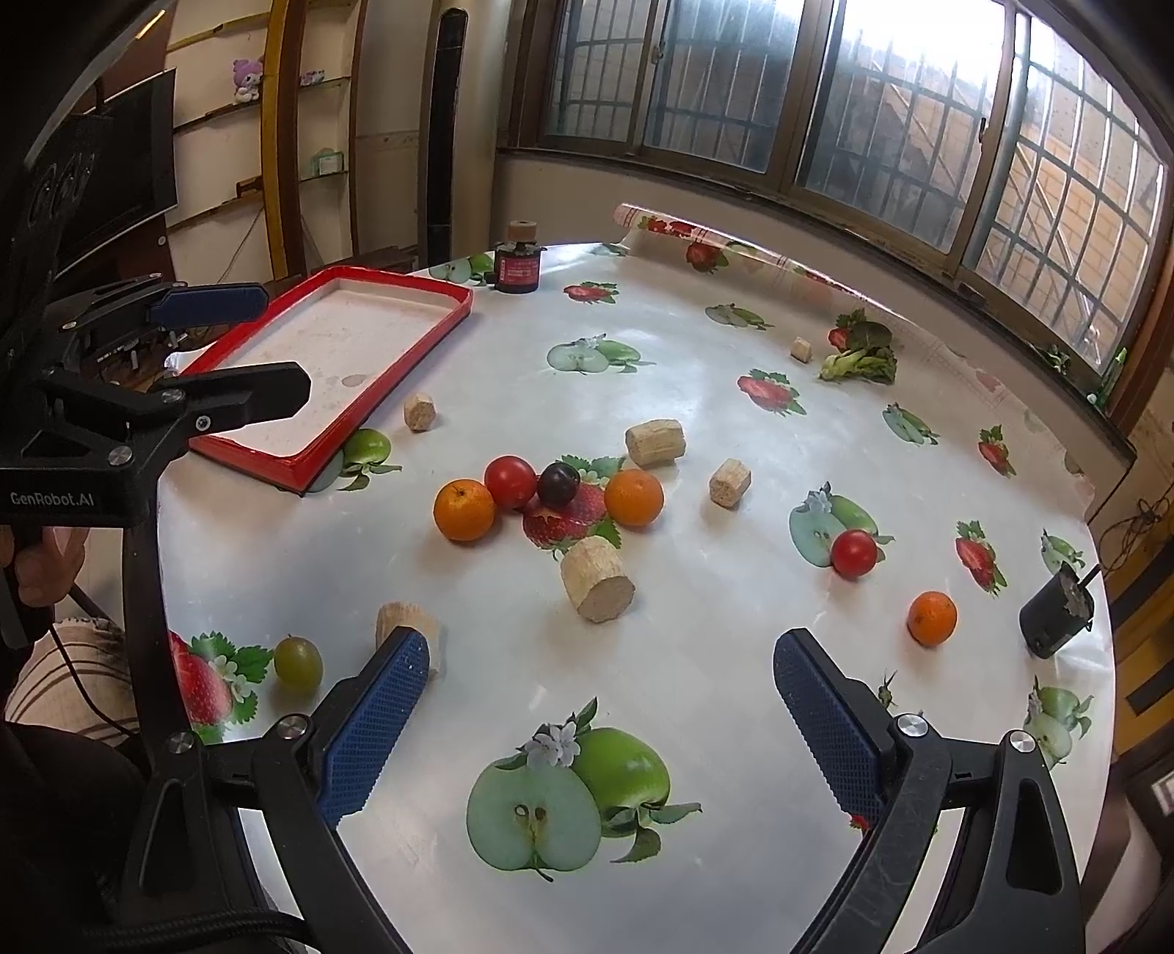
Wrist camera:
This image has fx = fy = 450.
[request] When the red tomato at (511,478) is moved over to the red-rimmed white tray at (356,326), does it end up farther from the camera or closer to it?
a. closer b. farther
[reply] b
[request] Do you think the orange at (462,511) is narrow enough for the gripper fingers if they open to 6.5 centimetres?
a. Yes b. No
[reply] a
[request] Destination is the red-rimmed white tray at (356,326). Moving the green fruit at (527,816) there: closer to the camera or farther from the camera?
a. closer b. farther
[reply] b
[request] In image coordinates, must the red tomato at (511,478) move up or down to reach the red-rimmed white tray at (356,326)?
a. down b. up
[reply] b
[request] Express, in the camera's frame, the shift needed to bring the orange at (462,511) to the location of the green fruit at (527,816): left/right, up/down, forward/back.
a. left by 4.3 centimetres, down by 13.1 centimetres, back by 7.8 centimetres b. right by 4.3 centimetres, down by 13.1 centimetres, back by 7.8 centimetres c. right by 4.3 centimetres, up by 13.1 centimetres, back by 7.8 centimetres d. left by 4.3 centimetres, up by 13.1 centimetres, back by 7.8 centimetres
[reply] b
